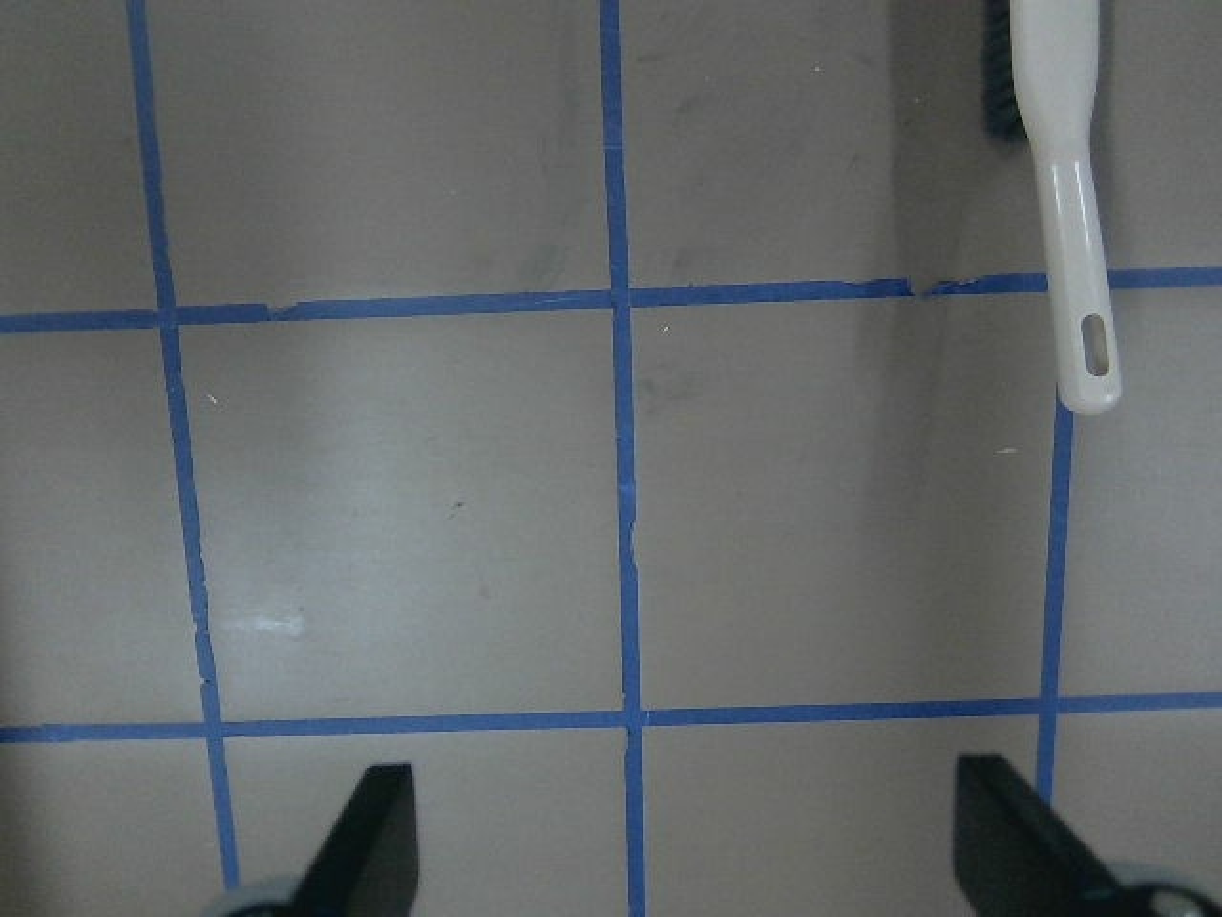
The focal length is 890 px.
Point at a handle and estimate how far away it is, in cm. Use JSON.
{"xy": [1089, 358], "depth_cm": 39.1}
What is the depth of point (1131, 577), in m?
0.494
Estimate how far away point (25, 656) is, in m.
0.513
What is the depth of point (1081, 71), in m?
0.398
